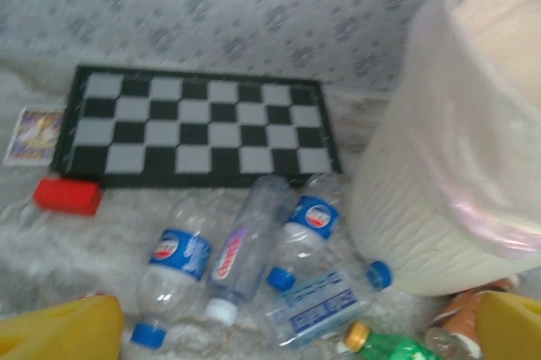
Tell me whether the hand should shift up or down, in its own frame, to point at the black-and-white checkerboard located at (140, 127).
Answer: Down
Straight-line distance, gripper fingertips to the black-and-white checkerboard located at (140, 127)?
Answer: 424 mm
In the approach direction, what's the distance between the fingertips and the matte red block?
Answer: 280 mm
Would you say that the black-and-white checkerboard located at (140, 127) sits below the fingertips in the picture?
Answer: No
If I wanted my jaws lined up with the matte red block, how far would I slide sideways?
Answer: Left 254 mm
